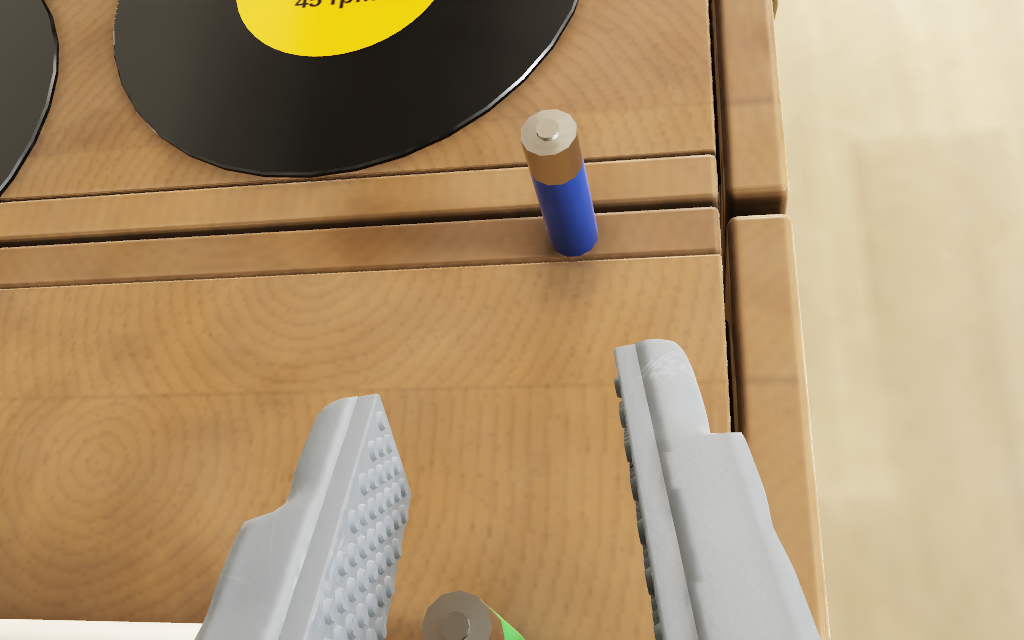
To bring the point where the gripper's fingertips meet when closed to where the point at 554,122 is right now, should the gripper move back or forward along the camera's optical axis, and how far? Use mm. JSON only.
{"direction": "forward", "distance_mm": 79}

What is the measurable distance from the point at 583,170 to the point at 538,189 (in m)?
0.012

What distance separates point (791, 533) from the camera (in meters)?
0.231

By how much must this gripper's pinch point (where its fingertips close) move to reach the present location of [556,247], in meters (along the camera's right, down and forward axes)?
(0.013, -0.037, 0.119)

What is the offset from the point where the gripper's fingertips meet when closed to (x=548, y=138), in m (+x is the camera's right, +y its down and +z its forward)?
(0.009, -0.060, 0.078)

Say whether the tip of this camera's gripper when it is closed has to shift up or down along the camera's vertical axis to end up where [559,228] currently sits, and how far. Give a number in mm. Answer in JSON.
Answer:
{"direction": "up", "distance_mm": 41}

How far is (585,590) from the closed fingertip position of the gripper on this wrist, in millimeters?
94

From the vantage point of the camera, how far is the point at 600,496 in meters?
0.241

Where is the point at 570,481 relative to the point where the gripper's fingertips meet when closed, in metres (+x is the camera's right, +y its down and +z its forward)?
(0.015, 0.025, 0.091)

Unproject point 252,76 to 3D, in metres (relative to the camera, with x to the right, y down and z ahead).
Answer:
(-0.087, -0.082, 0.325)

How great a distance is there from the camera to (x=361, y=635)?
121 millimetres

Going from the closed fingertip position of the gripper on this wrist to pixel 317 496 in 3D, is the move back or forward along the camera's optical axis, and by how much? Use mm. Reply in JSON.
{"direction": "back", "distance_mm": 27}

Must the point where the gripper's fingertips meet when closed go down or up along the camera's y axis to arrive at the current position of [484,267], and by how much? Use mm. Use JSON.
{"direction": "up", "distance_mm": 31}

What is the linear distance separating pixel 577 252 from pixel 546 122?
49mm

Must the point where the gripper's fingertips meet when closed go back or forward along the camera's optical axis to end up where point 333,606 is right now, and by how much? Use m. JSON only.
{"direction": "back", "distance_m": 0.043}

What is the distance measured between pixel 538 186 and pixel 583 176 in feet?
0.039

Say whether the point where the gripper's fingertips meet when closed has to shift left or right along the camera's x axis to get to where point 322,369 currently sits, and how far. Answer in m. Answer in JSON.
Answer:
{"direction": "left", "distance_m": 0.053}

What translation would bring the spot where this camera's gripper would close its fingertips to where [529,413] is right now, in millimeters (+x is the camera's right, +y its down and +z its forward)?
(5, 8, 101)

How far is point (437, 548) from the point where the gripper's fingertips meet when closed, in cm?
10.0

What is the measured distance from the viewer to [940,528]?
1.038 m
